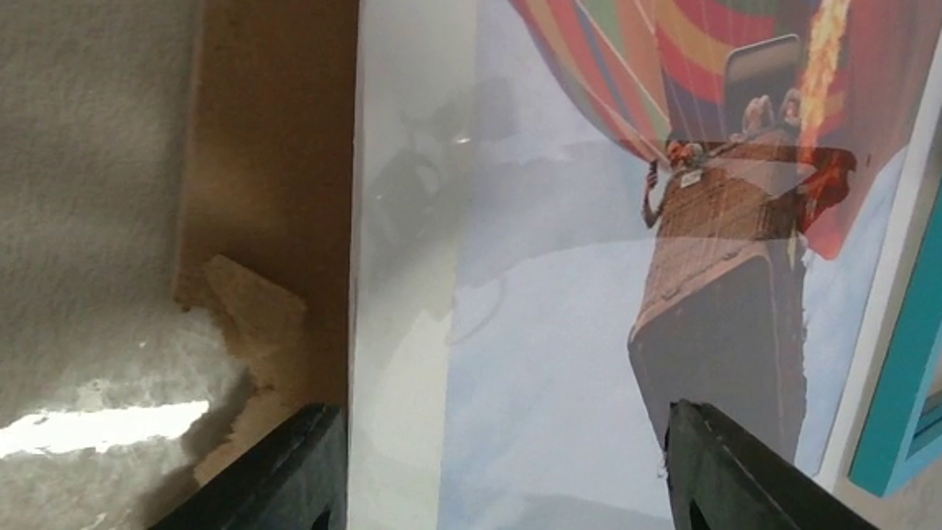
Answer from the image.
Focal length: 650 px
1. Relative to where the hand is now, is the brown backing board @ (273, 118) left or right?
left
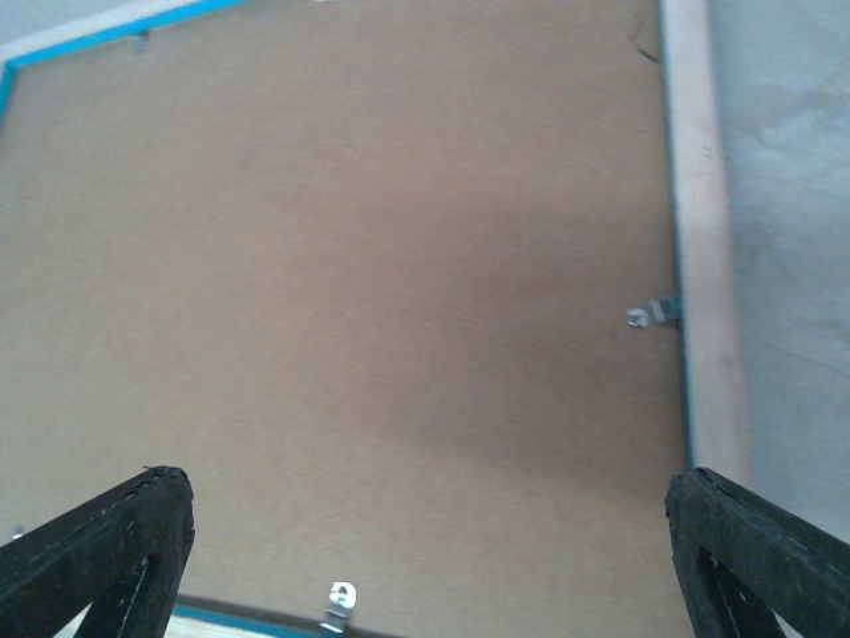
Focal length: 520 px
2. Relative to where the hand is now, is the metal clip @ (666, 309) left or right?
right
